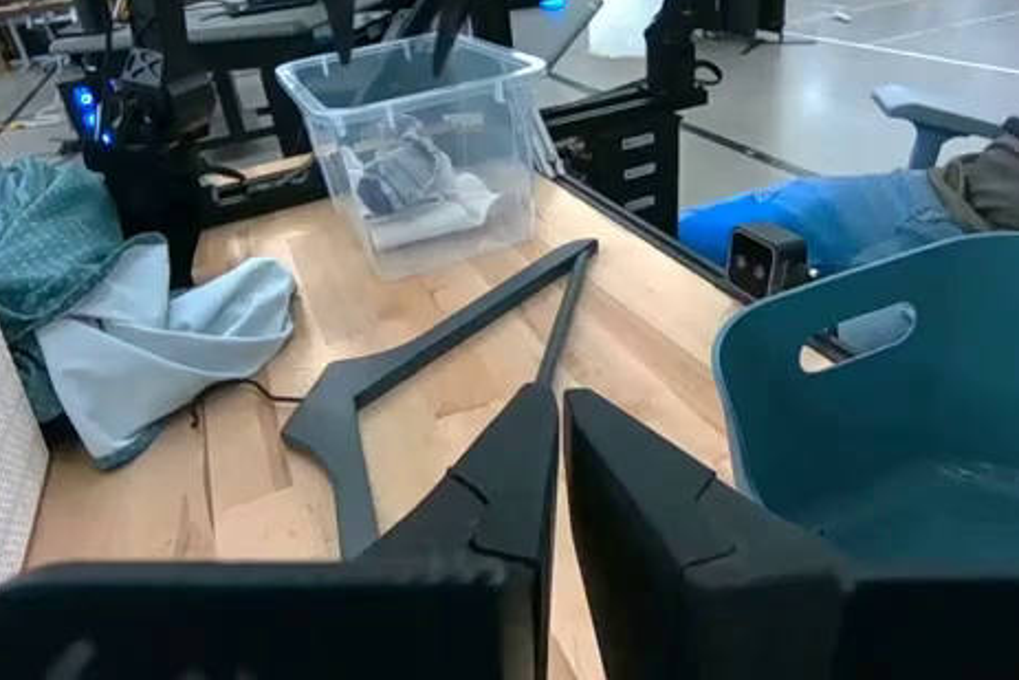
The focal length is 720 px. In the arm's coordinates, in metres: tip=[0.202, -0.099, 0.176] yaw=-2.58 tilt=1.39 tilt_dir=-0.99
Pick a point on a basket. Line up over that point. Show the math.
Basket: pixel (978, 447)
Where the gripper would land: below the picture
Error right in the picture ≈ 0.209 m
Error up in the picture ≈ 0.179 m
Picture right, in the arm's axes = (cos(yaw), sin(yaw)) = (cos(-2.58), sin(-2.58)) = (-0.846, -0.533)
Picture up, in the arm's axes = (-sin(yaw), cos(yaw)) = (0.533, -0.846)
Move = error right × picture right + error up × picture up = 0.209 × (-0.846, -0.533) + 0.179 × (0.533, -0.846) = (-0.081, -0.263) m
Target = tip + move = (0.202, -0.099) + (-0.081, -0.263) = (0.121, -0.362) m
Distance to move = √((-0.081)² + (-0.263)²) = 0.275 m
Lined up to begin with (within 0.02 m)? 0.275 ≥ 0.02, so no
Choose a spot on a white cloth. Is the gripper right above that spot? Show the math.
White cloth: pixel (141, 346)
Where the gripper would land: below the picture
Error right in the picture ≈ -0.251 m
Error up in the picture ≈ 0.282 m
Picture right, in the arm's axes = (cos(yaw), sin(yaw)) = (cos(-2.58), sin(-2.58)) = (-0.846, -0.533)
Picture up, in the arm's axes = (-sin(yaw), cos(yaw)) = (0.533, -0.846)
Move = error right × picture right + error up × picture up = -0.251 × (-0.846, -0.533) + 0.282 × (0.533, -0.846) = (0.363, -0.105) m
Target = tip + move = (0.202, -0.099) + (0.363, -0.105) = (0.565, -0.204) m
Distance to move = √(0.363² + (-0.105)²) = 0.378 m
Lined up (within 0.02 m)? 0.378 ≥ 0.02, so no
